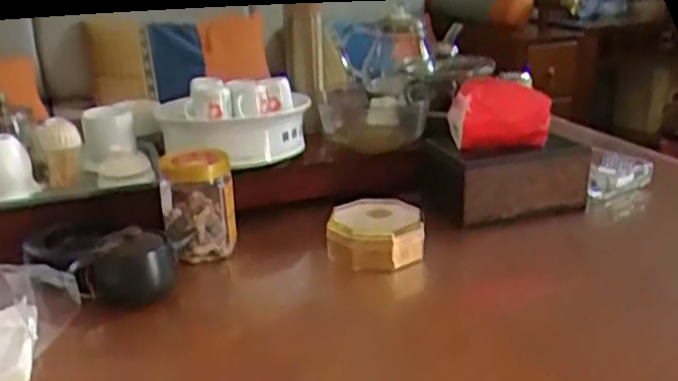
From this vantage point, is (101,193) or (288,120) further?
(288,120)

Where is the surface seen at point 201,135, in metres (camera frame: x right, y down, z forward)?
(-0.189, -0.076, 0.999)

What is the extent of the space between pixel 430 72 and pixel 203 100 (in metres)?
0.49

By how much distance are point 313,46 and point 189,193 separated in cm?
43.5

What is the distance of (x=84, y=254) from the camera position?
81.5cm

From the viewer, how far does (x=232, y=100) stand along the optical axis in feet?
3.56

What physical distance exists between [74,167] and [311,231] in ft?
1.16

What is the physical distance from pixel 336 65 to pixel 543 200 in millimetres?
492

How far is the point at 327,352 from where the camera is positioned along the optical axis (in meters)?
0.95

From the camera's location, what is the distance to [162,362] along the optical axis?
883 mm

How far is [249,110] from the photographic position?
112.7 cm

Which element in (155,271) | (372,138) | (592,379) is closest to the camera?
(592,379)

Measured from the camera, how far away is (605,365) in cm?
69.5

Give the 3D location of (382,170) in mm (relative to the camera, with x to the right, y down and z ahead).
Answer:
(66, -30, 1112)

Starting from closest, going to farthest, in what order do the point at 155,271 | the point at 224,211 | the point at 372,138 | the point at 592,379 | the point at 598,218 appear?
1. the point at 592,379
2. the point at 155,271
3. the point at 224,211
4. the point at 598,218
5. the point at 372,138

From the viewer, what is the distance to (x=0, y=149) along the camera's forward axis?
1007mm

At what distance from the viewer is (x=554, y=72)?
2.27 metres

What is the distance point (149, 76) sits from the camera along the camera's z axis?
7.428ft

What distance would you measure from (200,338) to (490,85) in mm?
524

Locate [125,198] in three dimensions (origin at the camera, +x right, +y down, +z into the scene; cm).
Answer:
(-28.3, 1.0, 96.6)

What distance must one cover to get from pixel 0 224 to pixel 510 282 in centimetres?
63.9

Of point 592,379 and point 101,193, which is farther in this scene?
point 101,193

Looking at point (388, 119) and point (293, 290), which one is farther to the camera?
point (388, 119)
